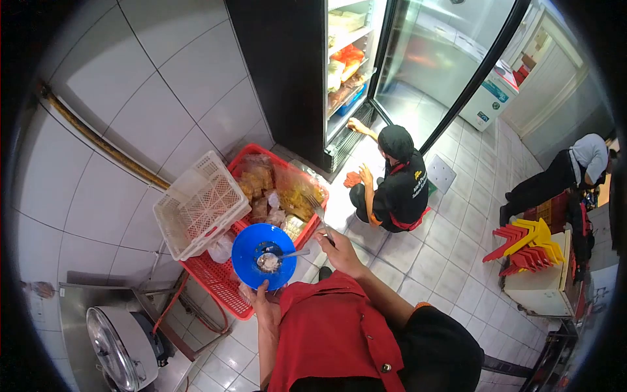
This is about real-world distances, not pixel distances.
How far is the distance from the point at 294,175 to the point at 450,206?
4.675ft

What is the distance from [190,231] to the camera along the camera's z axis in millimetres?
956

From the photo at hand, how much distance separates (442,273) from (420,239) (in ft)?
1.21

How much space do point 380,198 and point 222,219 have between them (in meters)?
0.81

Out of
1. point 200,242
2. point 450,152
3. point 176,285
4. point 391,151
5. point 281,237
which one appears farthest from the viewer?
point 450,152

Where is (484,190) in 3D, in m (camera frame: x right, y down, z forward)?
(1.758, -0.144, 1.577)

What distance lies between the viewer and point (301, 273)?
140.7 centimetres

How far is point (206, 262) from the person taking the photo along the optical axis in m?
1.18

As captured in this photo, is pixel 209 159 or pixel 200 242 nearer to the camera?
pixel 200 242

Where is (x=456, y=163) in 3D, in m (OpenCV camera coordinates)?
(1.408, -0.412, 1.667)

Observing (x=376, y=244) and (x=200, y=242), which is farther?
(x=376, y=244)

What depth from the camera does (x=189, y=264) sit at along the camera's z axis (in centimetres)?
113.0

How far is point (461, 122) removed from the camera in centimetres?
184.0

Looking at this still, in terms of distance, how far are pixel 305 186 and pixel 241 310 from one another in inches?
31.02

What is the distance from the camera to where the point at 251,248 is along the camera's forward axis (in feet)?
1.63

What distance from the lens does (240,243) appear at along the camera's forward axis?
463 millimetres

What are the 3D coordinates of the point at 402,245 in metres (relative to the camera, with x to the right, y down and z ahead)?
(0.669, 0.333, 1.471)

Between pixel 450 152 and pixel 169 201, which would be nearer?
pixel 169 201

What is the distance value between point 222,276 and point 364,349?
1218mm

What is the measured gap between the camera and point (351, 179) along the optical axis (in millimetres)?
1573

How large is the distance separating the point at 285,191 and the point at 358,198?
450 mm

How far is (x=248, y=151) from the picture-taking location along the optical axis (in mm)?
1105

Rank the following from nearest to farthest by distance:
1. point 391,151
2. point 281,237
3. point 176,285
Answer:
point 281,237, point 391,151, point 176,285
